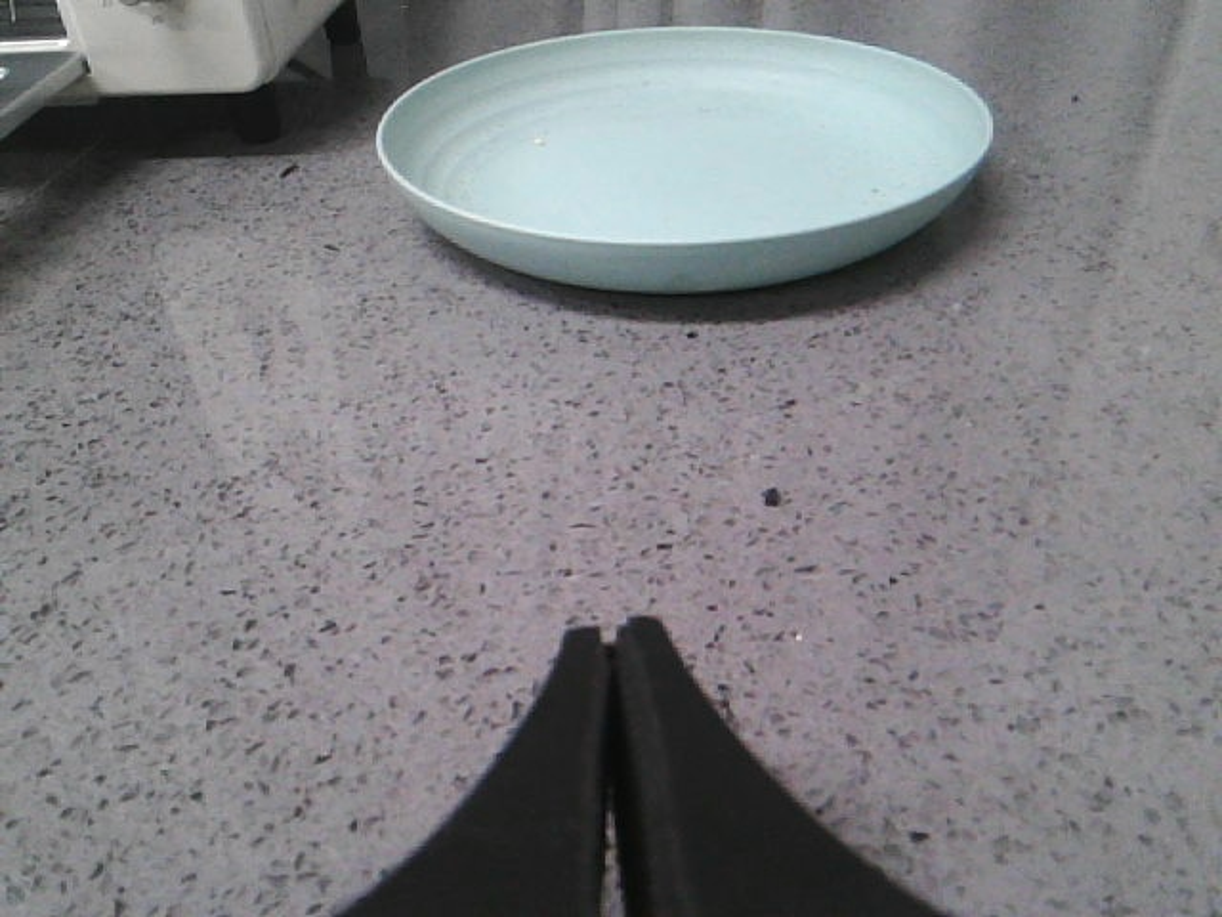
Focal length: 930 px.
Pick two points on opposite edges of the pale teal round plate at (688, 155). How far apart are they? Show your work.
True size ≈ 18.7 cm
Edges: (380, 160), (986, 160)
Apparent size = 986 - 380 = 606 px
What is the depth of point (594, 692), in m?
0.094
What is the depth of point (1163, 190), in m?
0.320
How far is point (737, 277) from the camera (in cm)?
25.2
